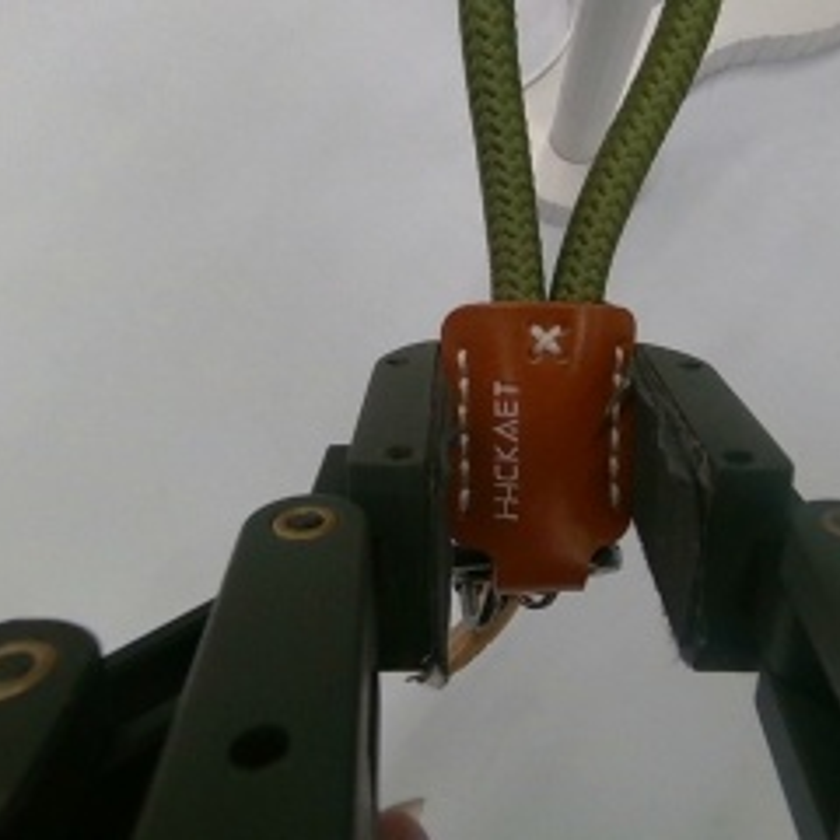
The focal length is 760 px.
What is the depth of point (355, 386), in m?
0.27
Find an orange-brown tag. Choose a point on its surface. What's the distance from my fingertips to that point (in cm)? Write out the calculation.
Where the fingertips would meet: at (523, 387), depth ≈ 10.8 cm
Orange-brown tag: at (537, 358), depth ≈ 10.1 cm
Ahead = object depth - fingertip depth = 10.1 - 10.8 = -0.7 cm
Right of the fingertips ≈ 0.2 cm
Down from the fingertips ≈ -0.4 cm
Straight-line distance = √(ahead² + right² + down²) = √((-0.7)² + 0.2² + (-0.4)²) = 0.8 cm
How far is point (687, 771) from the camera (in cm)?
25.3
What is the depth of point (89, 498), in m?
0.26
